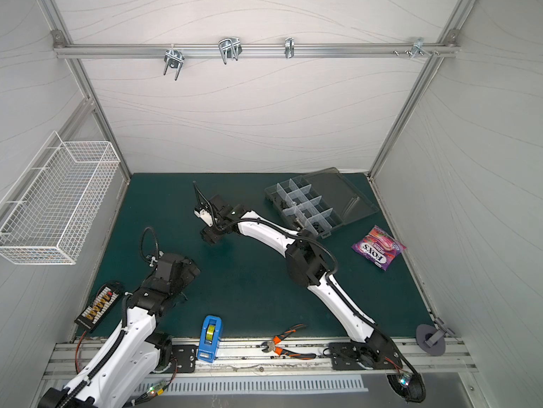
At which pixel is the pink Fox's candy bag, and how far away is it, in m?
(380, 248), 0.966 m
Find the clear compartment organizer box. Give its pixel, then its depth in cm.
(323, 198), 110.8 cm
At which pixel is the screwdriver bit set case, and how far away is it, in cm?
(108, 293), 86.1 cm
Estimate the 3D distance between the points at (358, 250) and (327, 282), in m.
0.392
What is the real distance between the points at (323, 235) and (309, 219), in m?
0.084
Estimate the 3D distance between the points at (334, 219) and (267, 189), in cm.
30.6
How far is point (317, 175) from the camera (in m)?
1.237
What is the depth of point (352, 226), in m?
1.033
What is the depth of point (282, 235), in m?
0.675
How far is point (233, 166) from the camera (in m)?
1.265
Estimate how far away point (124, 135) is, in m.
1.097
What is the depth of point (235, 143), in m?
1.132
